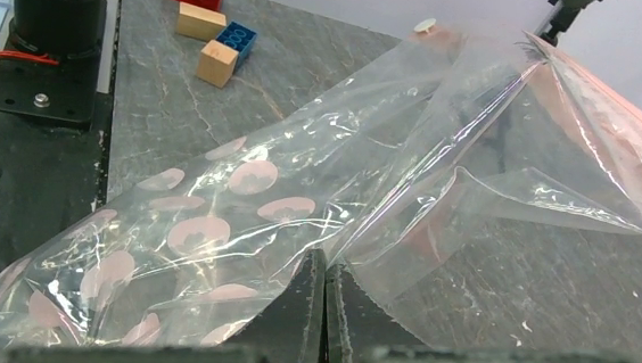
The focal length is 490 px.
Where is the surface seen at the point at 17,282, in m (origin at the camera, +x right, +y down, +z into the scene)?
(-0.169, 0.057, 0.275)

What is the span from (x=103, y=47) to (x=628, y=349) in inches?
23.05

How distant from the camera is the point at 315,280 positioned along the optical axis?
0.11 meters

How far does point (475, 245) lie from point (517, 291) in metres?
0.06

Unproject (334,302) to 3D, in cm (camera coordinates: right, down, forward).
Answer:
(0.3, 2.5, 10.0)

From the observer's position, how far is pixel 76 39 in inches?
16.14

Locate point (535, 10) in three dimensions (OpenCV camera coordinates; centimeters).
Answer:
(38.7, -30.7, 88.7)

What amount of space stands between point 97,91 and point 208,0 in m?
0.22

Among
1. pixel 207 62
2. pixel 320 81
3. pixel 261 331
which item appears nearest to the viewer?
pixel 261 331

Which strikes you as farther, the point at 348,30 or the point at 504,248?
the point at 348,30

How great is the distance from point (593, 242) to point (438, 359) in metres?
0.64

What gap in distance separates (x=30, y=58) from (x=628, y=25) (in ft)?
2.75

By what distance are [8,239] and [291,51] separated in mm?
395

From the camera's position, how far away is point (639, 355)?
46.6cm

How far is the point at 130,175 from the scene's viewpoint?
37.4cm

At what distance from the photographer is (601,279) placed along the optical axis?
533 millimetres

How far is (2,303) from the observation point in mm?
267

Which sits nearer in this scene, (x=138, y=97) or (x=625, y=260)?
(x=138, y=97)

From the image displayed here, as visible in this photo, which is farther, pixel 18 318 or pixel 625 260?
pixel 625 260

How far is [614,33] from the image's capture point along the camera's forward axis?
810 mm

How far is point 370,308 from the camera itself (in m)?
0.10

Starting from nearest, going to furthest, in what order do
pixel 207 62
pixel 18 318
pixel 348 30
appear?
pixel 18 318
pixel 207 62
pixel 348 30

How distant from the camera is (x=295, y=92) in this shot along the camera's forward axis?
0.55 m
